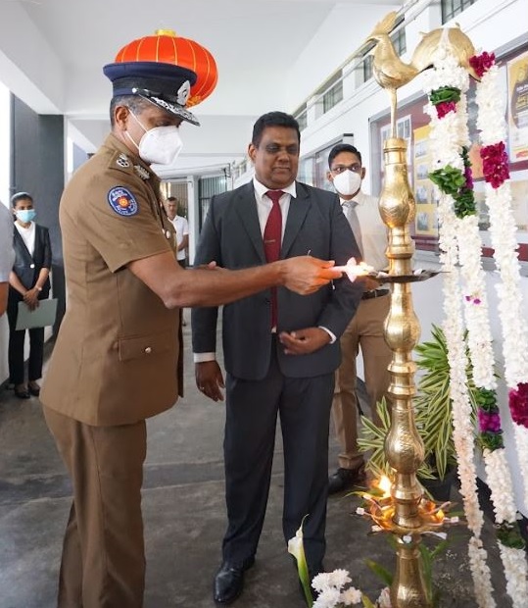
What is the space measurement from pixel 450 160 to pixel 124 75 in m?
0.87

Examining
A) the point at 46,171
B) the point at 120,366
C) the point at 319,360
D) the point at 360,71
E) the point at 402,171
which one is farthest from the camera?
the point at 46,171

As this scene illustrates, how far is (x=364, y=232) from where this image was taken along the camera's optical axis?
2.95 metres

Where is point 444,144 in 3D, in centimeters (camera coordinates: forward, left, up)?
(126, -41, 36)

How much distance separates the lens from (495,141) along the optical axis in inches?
51.9

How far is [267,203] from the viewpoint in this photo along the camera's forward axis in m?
1.93

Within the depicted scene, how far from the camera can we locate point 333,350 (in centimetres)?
192

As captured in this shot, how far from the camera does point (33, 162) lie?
273 inches

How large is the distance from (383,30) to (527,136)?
4.50ft

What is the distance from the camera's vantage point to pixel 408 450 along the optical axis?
1088mm

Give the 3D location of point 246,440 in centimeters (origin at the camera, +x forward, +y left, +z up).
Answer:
(195, 6, -48)

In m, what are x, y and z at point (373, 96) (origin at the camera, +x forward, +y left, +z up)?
(3.88, -0.77, 1.46)

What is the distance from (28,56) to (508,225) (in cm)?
508

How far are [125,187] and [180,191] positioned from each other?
14.5 meters

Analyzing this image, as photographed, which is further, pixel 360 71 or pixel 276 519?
pixel 360 71

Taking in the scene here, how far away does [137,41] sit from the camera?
3859 mm

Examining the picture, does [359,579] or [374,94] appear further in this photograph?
[374,94]

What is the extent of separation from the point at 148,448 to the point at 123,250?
2.48 m

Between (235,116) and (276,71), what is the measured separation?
94cm

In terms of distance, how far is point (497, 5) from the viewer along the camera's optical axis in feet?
7.68

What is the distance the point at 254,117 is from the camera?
766 cm

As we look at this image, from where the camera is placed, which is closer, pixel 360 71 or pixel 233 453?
pixel 233 453

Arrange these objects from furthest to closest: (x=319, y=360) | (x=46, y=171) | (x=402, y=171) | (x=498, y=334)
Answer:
(x=46, y=171), (x=498, y=334), (x=319, y=360), (x=402, y=171)
